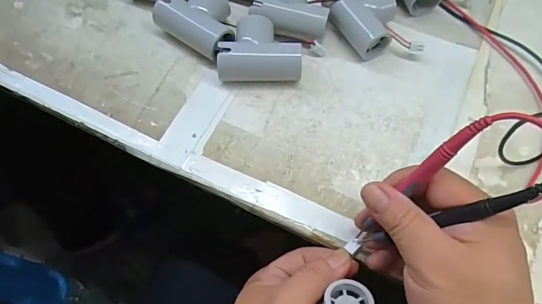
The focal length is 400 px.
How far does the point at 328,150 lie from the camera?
0.340 m

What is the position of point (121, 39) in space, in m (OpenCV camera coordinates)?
(-0.146, -0.110, 0.397)

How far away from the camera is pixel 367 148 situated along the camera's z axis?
1.119 ft

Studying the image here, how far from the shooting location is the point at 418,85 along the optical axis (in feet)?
1.209

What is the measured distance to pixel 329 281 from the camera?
27.8cm

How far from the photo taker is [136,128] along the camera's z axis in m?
0.350

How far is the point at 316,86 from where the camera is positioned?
0.369 meters

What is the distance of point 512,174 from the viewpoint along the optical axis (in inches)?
12.88

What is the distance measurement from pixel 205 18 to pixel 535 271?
0.343 meters

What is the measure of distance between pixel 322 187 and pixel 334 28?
0.170 m

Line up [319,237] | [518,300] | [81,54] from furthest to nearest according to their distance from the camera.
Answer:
1. [81,54]
2. [319,237]
3. [518,300]

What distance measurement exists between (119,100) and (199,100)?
71mm

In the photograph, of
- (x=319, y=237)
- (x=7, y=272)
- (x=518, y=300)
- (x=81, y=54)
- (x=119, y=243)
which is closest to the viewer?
(x=518, y=300)

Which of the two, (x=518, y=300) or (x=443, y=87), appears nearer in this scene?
(x=518, y=300)

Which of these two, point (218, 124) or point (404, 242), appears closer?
point (404, 242)

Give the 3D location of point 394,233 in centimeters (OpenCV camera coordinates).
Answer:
(7.6, 5.0, 24.2)

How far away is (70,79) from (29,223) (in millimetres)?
841

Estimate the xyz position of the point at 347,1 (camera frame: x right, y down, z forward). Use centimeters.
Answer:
(7.2, -14.2, 37.5)

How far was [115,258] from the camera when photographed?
1.077 m

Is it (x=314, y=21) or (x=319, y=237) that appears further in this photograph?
(x=314, y=21)

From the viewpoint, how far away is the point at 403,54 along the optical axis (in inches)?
15.12

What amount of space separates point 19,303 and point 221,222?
21.08 inches

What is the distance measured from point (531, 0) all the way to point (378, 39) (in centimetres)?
19.4
